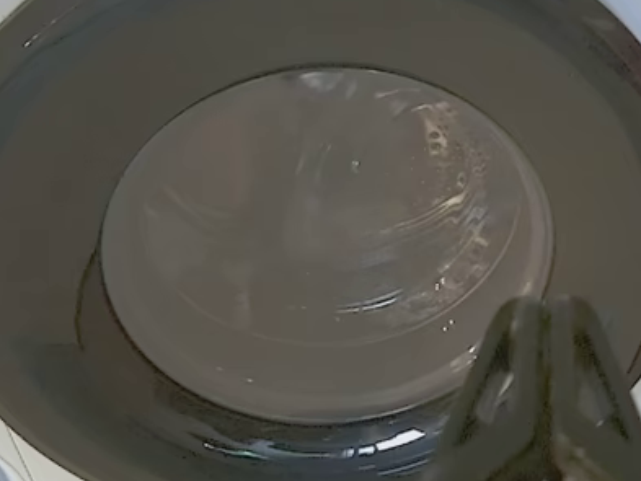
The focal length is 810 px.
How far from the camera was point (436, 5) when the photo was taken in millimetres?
432

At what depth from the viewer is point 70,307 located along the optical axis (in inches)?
22.11

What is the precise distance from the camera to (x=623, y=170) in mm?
489

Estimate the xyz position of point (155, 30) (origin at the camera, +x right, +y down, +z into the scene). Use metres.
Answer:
(-0.084, -0.110, 0.448)

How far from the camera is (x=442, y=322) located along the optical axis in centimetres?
61.5

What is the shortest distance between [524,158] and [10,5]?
30.2 cm

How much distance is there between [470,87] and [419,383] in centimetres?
26.2

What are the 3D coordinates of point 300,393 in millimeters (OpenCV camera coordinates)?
(-12, 115, 639)

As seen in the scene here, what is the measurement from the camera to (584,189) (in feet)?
1.67

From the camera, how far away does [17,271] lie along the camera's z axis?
0.54 metres

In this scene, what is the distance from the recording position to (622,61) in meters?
0.44

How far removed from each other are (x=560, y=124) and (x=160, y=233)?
0.27m

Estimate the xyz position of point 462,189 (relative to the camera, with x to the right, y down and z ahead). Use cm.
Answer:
(9.6, -3.4, 55.0)

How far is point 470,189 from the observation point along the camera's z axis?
0.55 meters

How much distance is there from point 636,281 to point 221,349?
300 mm

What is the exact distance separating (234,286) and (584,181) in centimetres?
25.2

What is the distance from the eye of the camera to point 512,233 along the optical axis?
0.56m
